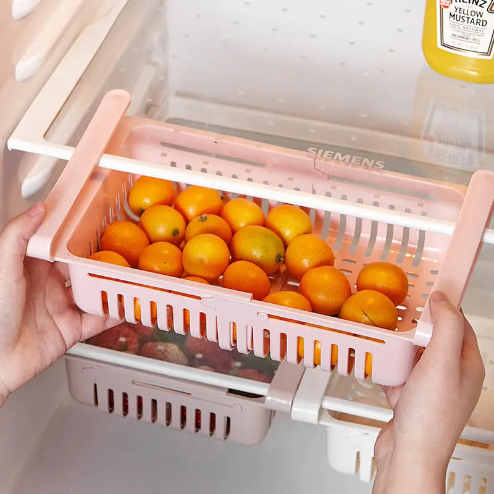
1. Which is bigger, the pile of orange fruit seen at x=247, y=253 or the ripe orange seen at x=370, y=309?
pile of orange fruit
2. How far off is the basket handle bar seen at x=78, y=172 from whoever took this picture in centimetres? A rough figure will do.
91
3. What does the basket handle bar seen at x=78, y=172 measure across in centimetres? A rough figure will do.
2
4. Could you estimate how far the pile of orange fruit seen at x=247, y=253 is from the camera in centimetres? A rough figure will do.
91
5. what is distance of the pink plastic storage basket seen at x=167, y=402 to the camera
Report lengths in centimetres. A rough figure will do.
114
